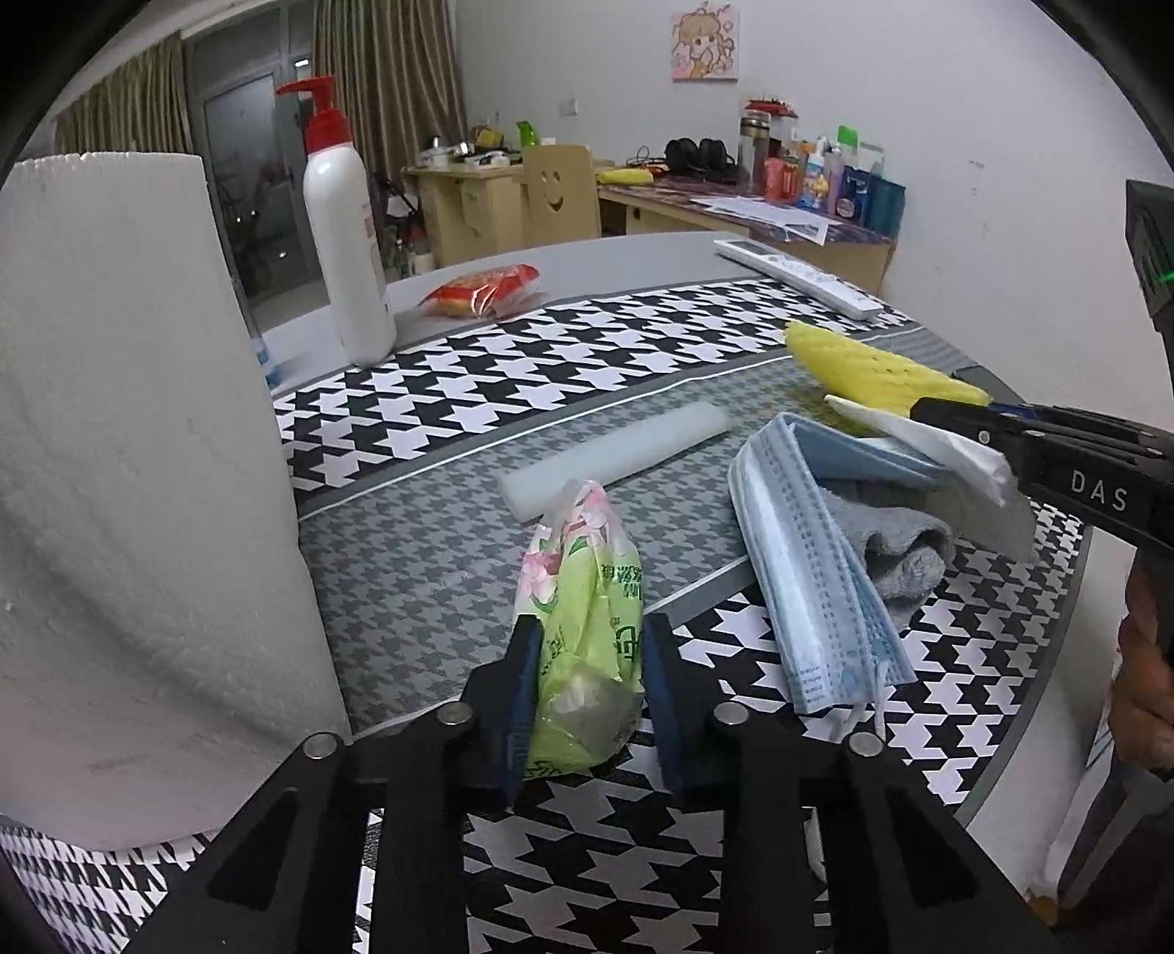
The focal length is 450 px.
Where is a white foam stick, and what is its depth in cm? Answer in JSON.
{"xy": [617, 459], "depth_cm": 18.3}
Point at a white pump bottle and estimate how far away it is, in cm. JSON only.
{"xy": [344, 242], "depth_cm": 19.4}
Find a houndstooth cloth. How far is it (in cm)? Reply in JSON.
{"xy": [588, 352], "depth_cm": 25.8}
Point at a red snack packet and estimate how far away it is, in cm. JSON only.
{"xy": [480, 290], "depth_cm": 28.4}
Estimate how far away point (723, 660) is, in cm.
13.3
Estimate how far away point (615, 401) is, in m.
0.22
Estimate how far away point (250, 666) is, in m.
0.07
